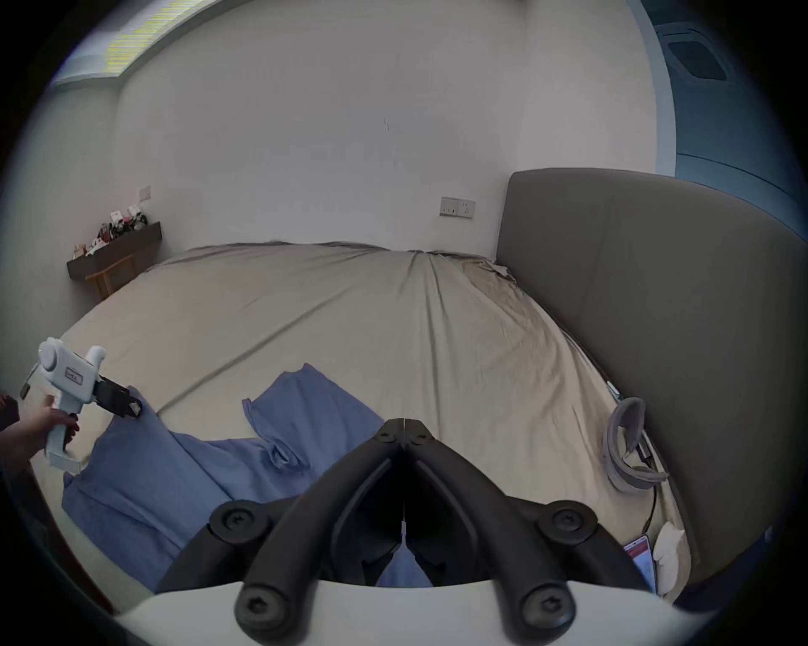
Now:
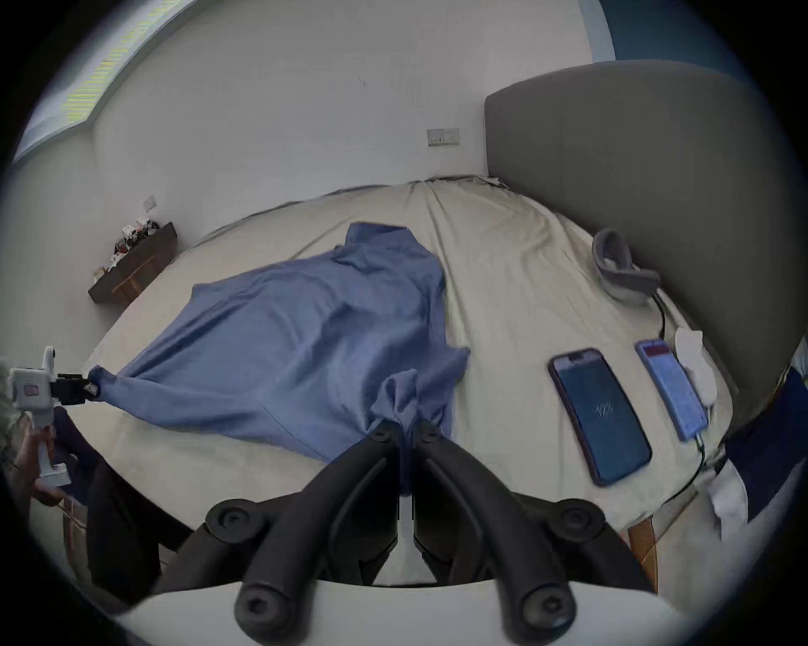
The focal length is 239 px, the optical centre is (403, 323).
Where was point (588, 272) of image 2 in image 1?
[595, 449]
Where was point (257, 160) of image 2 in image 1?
[256, 184]
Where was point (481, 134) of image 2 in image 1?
[497, 213]
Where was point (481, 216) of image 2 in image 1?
[487, 335]
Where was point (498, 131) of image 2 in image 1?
[518, 216]
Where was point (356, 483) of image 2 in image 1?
on the gripper
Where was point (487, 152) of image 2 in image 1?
[500, 233]
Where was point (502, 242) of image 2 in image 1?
[508, 391]
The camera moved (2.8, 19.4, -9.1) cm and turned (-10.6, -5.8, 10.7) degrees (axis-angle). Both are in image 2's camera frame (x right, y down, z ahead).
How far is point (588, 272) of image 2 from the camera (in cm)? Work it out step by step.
In image 1: (595, 449)
Lens distortion: too large to triangulate
Depth by eye ≈ 37.1 cm
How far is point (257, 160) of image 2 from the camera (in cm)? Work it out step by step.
In image 1: (256, 184)
Lens distortion: too large to triangulate
Depth by eye ≈ 102.3 cm
